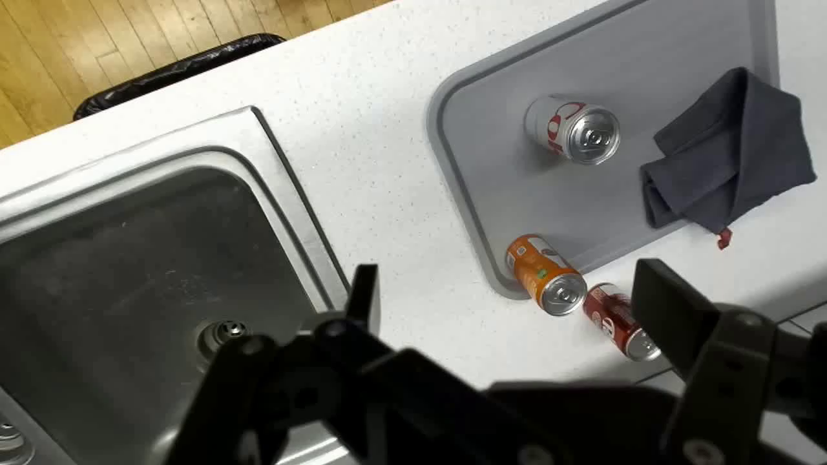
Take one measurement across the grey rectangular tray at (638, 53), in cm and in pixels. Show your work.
Real span ≈ 41.4 cm
Edges: (456, 202), (777, 53)
Span in the image = √((777 - 456)² + (202 - 53)²) = 354 px
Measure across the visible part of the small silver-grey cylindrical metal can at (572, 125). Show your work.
Real span ≈ 5.6 cm
Edges: (565, 156), (579, 101)
Span in the image = √((579 - 565)² + (156 - 101)²) = 57 px
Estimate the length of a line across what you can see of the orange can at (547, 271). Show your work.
Real span ≈ 5.6 cm
Edges: (527, 291), (562, 257)
Span in the image = √((562 - 527)² + (291 - 257)²) = 49 px
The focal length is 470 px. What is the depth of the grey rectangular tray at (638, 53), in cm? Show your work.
Distance = focal length × real span / span in the image = 470 × 41.4 / 354 = 55.0 cm
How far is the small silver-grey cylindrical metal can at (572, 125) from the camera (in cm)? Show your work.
Distance = focal length × real span / span in the image = 470 × 5.6 / 57 = 46.2 cm
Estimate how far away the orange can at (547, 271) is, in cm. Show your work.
Distance = focal length × real span / span in the image = 470 × 5.6 / 49 = 53.7 cm
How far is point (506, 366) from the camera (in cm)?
67.1
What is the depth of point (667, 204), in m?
0.609
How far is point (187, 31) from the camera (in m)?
1.310
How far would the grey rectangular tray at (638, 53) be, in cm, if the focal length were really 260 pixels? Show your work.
Distance = focal length × real span / span in the image = 260 × 41.4 / 354 = 30.4 cm
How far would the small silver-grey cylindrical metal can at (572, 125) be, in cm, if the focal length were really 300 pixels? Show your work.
Distance = focal length × real span / span in the image = 300 × 5.6 / 57 = 29.5 cm
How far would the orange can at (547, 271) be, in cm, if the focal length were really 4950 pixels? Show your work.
Distance = focal length × real span / span in the image = 4950 × 5.6 / 49 = 565.7 cm
